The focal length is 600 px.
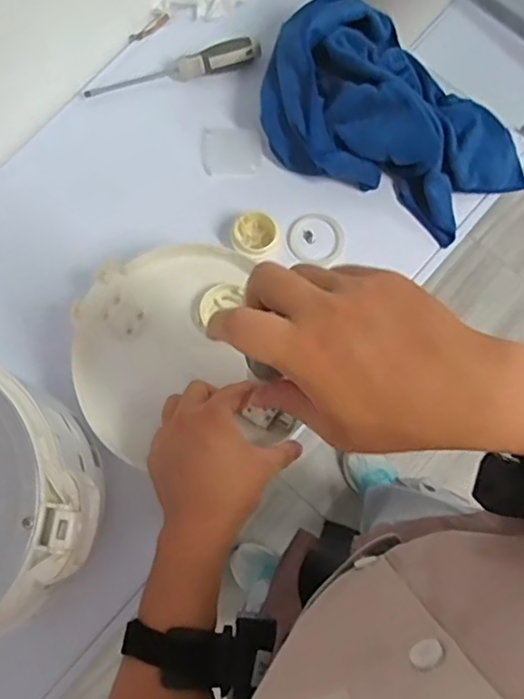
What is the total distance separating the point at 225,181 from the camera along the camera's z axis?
63.7 cm

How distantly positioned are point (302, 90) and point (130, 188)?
0.19 metres

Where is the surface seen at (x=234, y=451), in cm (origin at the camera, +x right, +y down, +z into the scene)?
(-2.2, 7.9, 46.3)

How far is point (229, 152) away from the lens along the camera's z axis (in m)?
0.64

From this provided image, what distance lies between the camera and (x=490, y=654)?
0.26m

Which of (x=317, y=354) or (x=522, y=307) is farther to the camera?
(x=522, y=307)

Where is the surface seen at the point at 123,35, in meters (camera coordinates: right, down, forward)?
(-0.152, -0.340, 0.665)

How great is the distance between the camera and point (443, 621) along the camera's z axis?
0.30 metres

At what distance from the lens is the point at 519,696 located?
0.770 ft

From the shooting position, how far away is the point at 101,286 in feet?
1.82

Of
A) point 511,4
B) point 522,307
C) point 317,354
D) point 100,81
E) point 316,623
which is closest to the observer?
point 317,354

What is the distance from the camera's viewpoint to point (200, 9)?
26.68 inches

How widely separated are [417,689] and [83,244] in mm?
496

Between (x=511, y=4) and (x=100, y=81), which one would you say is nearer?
(x=511, y=4)

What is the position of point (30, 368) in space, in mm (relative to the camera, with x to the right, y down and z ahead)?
(-220, 18, 558)

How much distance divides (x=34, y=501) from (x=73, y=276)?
297mm

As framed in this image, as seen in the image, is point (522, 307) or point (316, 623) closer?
point (316, 623)

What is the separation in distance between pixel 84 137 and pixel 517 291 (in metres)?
1.30

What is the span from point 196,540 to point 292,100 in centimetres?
42.1

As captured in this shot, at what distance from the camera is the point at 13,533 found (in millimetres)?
356

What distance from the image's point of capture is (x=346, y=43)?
59.2 cm

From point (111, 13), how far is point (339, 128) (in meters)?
0.28

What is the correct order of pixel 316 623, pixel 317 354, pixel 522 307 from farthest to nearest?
pixel 522 307 > pixel 316 623 > pixel 317 354
